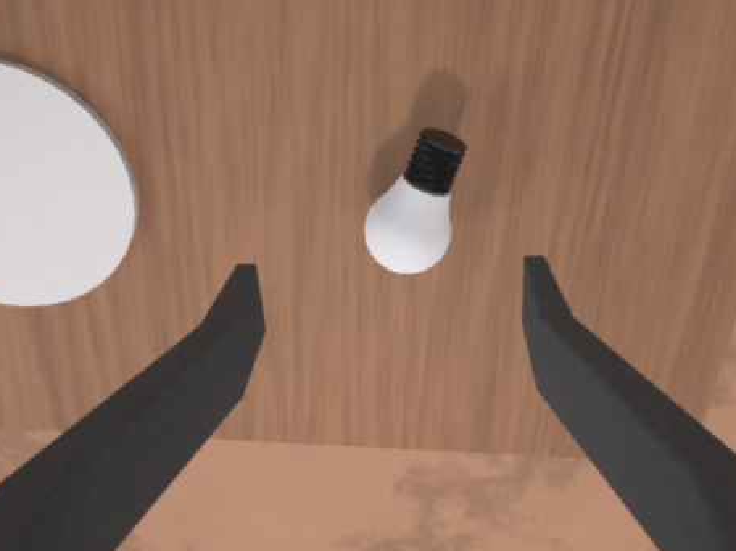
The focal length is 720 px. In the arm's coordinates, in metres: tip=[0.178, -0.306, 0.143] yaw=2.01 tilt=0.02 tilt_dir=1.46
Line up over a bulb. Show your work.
Bulb: at (417, 207)
Going straight down, the gripper lands at: (396, 155)
Offset right in the image ≈ 0.007 m
Offset up in the image ≈ -0.009 m
Image right, in the arm's axes = (cos(yaw), sin(yaw)) = (cos(2.01), sin(2.01)) = (-0.425, 0.905)
Image up, in the arm's axes = (-sin(yaw), cos(yaw)) = (-0.905, -0.425)
Move = offset right * image right + offset up * image up = 0.007 * (-0.425, 0.905) + (-0.009) * (-0.905, -0.425) = (0.005, 0.010) m
Goal = tip + move = (0.178, -0.306) + (0.005, 0.010) = (0.183, -0.296) m
Length of the move = sqrt(0.005^2 + 0.010^2) = 0.011 m
Already lined up (within 0.02 m)? 0.011 < 0.02, so yes
